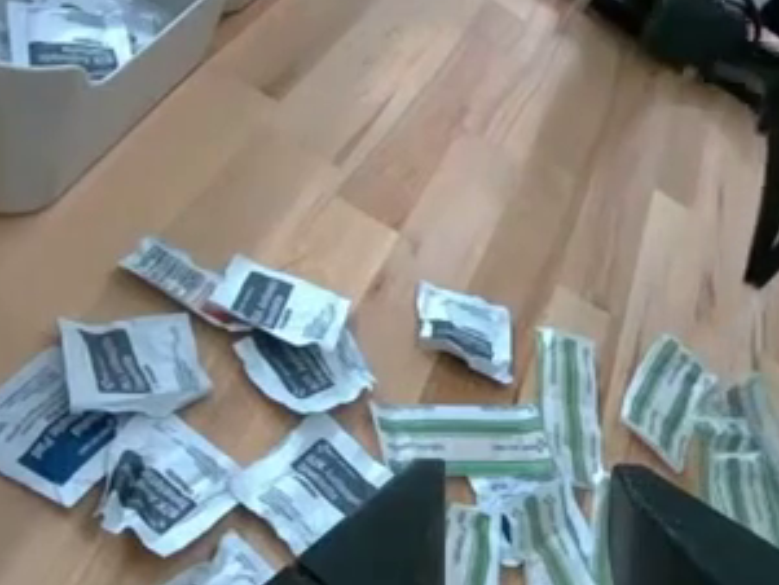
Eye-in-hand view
In photo terms, if a rope tied to the green-white strip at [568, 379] is pulled rightwards, does the green-white strip move away from the centre or toward the centre? Away from the centre.
To keep the white sachet at [135, 374] from colliding with the green-white strip, which sideways direction in the image should it not be moved, left or right? Right.
Suppose the photo fades out column by column, beginning on the right. Is the white sachet at [135, 374] gone before the middle of the picture? No.
